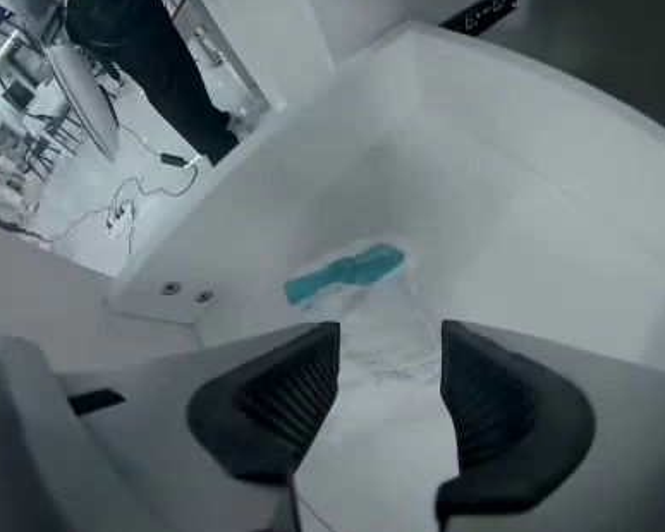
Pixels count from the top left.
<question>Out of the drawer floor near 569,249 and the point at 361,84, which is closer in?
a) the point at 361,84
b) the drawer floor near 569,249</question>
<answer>b</answer>
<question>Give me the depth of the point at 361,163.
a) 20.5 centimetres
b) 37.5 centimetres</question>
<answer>a</answer>
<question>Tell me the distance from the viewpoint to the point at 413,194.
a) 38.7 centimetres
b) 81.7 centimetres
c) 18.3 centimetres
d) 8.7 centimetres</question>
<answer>c</answer>
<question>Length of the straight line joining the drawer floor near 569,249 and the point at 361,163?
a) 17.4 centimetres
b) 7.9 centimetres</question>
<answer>a</answer>
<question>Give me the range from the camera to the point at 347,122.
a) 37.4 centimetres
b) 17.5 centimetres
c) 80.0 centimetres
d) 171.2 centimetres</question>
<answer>b</answer>
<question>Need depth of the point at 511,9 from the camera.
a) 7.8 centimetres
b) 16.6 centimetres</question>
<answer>b</answer>
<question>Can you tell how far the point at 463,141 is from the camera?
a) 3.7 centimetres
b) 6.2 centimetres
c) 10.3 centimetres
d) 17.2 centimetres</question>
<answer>d</answer>
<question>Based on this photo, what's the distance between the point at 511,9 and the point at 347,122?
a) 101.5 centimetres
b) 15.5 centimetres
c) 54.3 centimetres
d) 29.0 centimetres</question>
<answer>d</answer>
